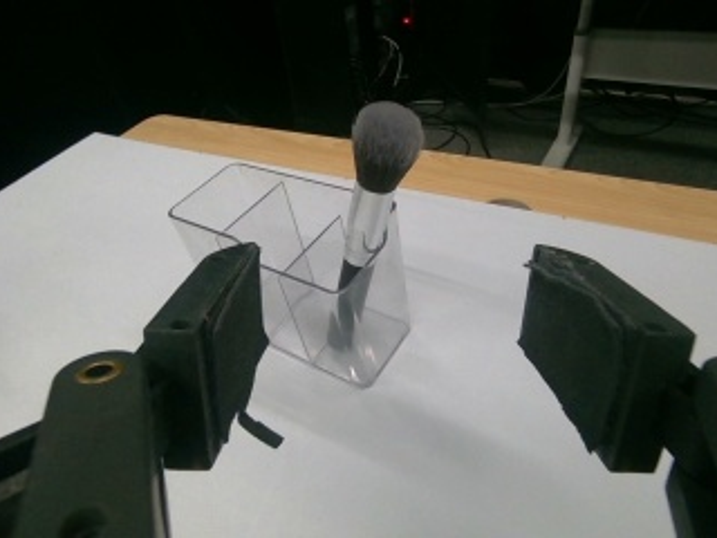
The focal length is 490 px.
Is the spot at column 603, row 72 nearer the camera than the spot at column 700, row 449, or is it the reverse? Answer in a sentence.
In the depth comparison of the spot at column 603, row 72 and the spot at column 700, row 449, the closer one is the spot at column 700, row 449.

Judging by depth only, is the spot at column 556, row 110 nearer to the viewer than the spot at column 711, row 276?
No.

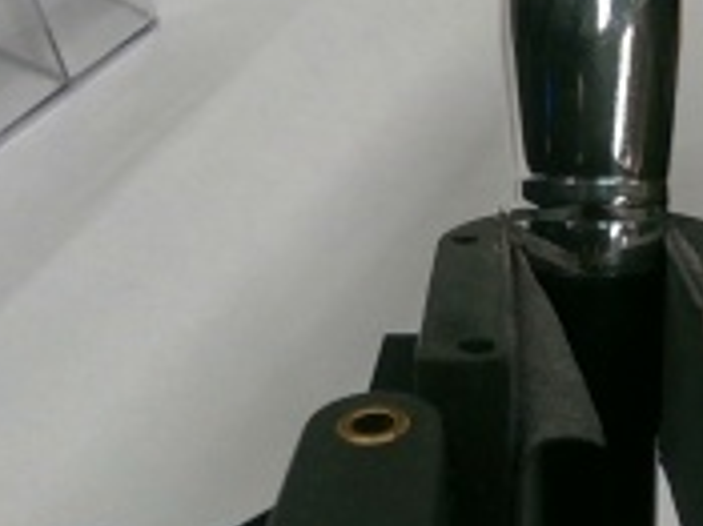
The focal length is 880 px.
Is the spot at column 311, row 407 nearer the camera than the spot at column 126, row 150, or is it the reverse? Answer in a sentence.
In the depth comparison of the spot at column 311, row 407 and the spot at column 126, row 150, the closer one is the spot at column 311, row 407.

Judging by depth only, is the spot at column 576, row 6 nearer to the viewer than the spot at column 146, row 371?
Yes.

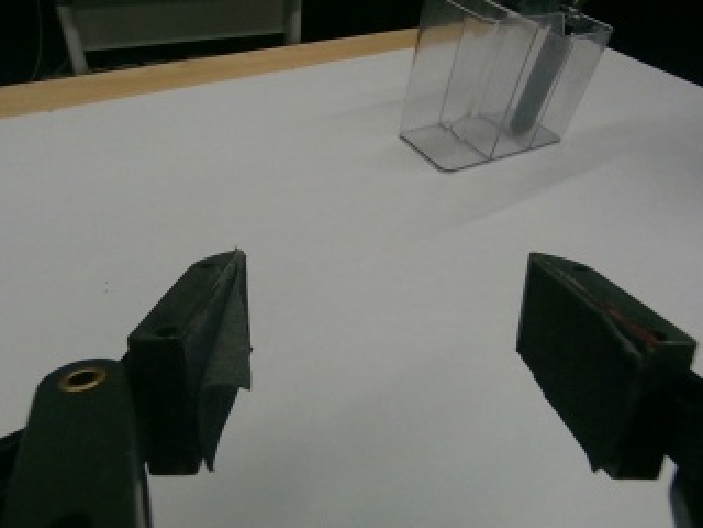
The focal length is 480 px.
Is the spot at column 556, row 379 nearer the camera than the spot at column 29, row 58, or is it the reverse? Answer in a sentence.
In the depth comparison of the spot at column 556, row 379 and the spot at column 29, row 58, the closer one is the spot at column 556, row 379.

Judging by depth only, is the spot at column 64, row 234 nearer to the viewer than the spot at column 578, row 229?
Yes.

